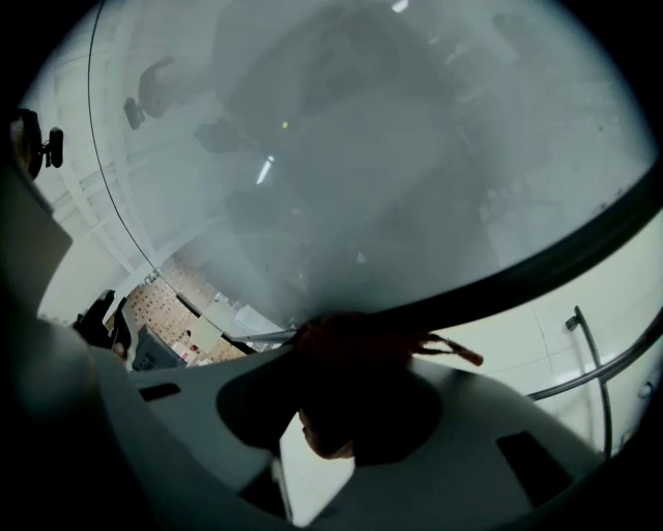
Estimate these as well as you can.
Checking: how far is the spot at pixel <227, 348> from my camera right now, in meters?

2.022

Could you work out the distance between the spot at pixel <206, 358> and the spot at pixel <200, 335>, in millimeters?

2205

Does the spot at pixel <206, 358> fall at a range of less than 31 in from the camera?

no

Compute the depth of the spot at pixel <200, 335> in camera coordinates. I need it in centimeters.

44.9

